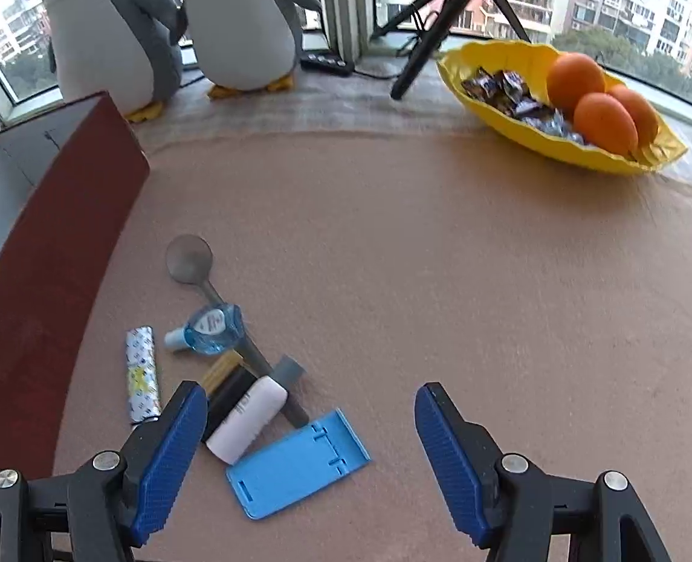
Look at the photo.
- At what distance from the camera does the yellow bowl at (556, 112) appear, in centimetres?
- 30 cm.
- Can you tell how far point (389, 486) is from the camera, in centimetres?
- Roughly 19 cm.
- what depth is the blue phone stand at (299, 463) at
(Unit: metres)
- The depth is 0.19 m.
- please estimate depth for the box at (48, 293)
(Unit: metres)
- Close to 0.20 m.
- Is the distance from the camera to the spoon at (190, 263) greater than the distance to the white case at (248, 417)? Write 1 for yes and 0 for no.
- 1
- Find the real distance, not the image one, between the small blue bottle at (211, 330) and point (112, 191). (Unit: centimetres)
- Straight line: 17 cm.
